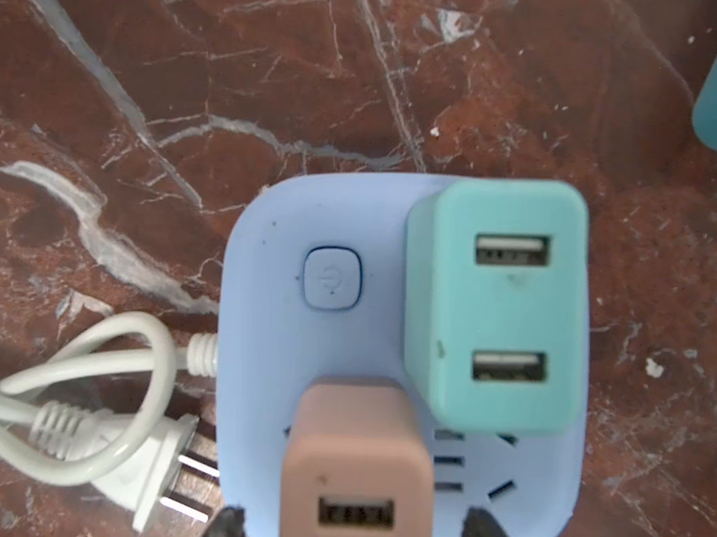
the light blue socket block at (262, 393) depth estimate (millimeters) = 122
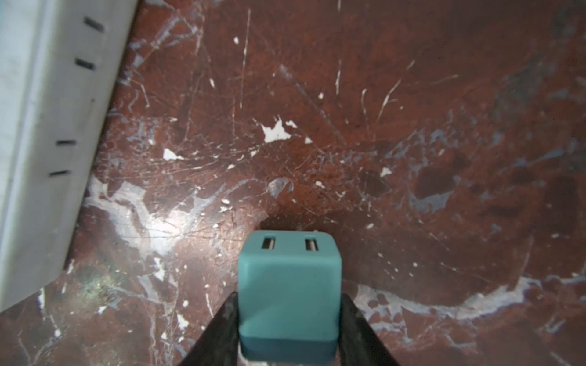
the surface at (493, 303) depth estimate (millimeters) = 104
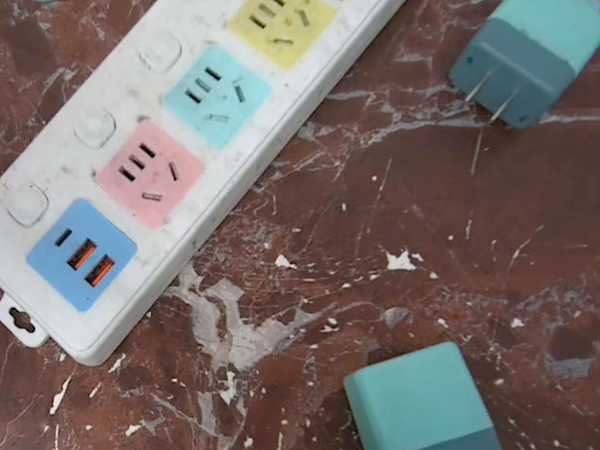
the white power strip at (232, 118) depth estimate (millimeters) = 235
